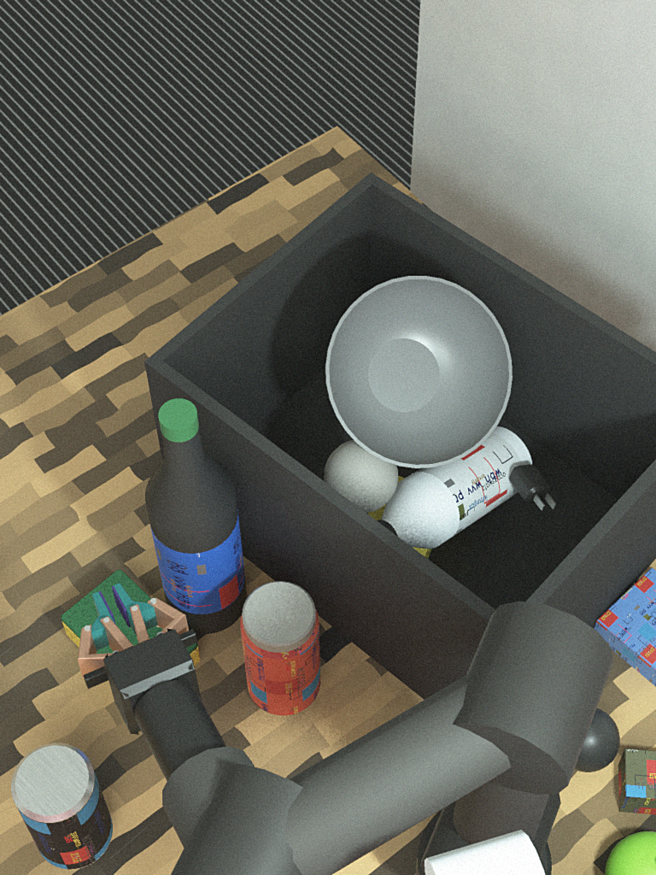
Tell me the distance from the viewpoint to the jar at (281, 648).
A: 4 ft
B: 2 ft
A
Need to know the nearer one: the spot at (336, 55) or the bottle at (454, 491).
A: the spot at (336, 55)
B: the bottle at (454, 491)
B
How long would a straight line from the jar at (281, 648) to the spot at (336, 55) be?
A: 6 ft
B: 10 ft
A
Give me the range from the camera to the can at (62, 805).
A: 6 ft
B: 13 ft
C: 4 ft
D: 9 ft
C
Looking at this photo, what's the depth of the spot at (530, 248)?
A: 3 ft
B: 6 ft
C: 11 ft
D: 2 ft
B
